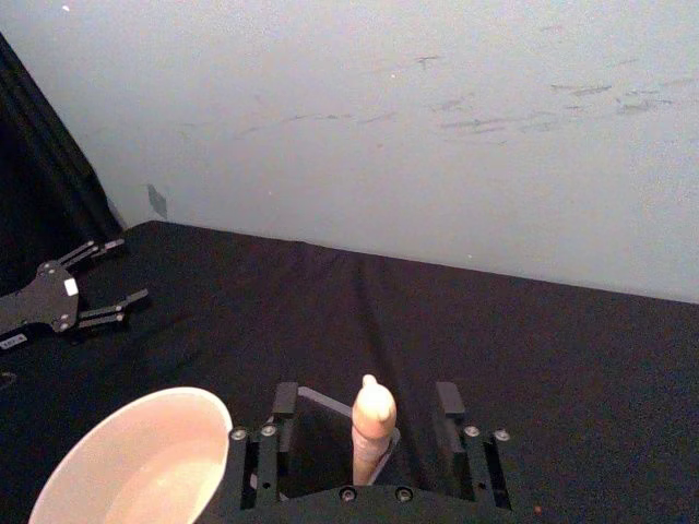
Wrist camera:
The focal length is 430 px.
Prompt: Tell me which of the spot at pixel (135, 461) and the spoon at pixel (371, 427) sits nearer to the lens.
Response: the spoon at pixel (371, 427)

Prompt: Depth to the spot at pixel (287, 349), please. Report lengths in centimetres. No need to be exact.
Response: 44 cm

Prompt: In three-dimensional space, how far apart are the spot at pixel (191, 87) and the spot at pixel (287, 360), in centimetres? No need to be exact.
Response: 39 cm

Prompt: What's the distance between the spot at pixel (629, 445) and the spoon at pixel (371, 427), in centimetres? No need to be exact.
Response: 21 cm

